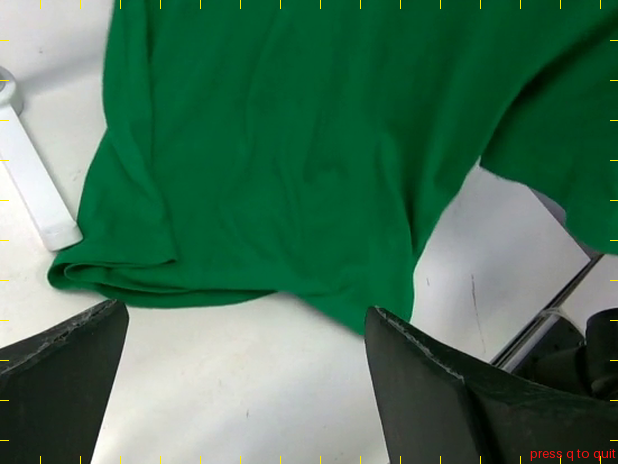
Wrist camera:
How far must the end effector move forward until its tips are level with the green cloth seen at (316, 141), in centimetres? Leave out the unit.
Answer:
27.3
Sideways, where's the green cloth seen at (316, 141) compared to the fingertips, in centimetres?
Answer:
right by 5.7
